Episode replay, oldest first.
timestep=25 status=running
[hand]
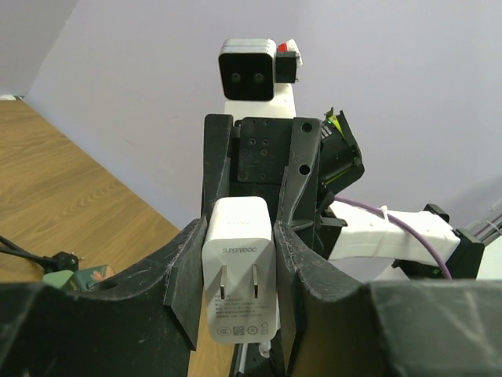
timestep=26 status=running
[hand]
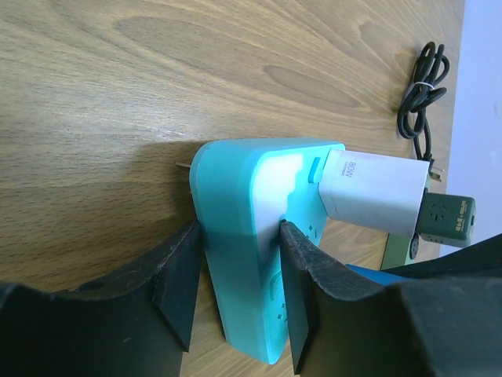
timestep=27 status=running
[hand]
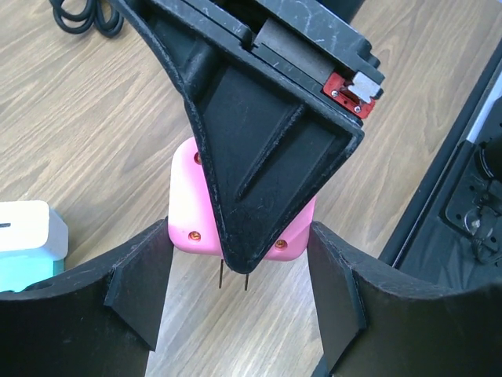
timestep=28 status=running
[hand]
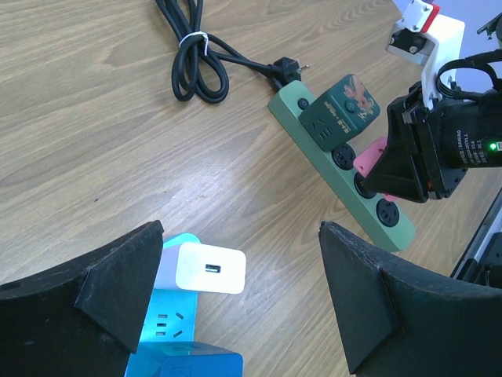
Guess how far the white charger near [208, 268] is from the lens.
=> 0.211 m
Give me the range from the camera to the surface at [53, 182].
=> 0.264 m
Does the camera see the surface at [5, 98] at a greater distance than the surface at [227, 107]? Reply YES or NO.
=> NO
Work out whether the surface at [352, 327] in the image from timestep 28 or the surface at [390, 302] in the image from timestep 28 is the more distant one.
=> the surface at [352, 327] in the image from timestep 28
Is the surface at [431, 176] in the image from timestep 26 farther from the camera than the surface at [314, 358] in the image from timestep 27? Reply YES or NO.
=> YES
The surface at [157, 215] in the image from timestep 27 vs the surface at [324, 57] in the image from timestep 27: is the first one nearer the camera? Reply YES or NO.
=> NO
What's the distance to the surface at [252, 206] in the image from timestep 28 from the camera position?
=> 0.337 m
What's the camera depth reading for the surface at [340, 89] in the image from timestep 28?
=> 0.314 m
